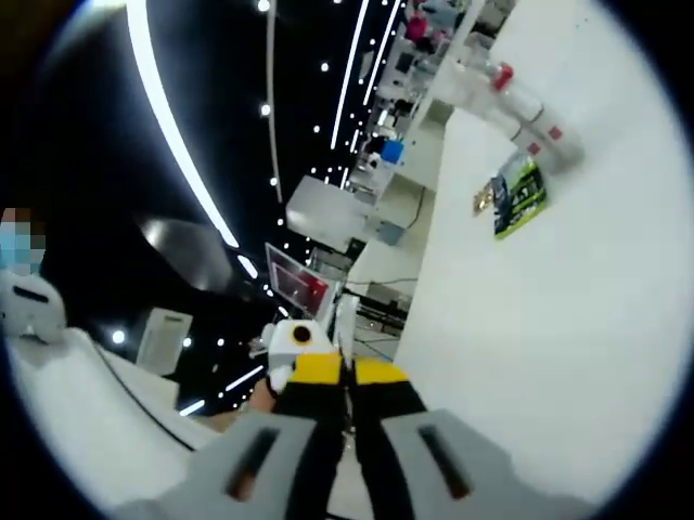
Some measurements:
In this image, the depth of point x=408, y=257 is roughly two hundred thirteen centimetres.
The image puts point x=223, y=169 at a depth of two hundred sixty-one centimetres.
Of point x=413, y=321 and point x=457, y=398, the one with the larger depth is point x=413, y=321.
Between point x=354, y=167 and point x=282, y=432, the greater distance from the camera belongs to point x=354, y=167.
The depth of point x=399, y=100 is four hundred sixty centimetres.
